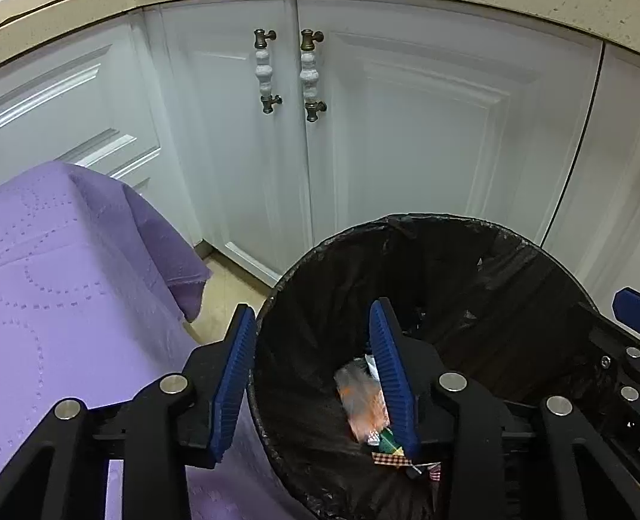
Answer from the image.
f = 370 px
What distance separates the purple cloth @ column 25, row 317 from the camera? 0.166 m
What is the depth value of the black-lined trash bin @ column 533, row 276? 0.283 m
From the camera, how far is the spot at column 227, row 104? 0.552 m
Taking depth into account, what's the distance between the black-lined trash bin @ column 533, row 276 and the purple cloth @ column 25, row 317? 0.382 m
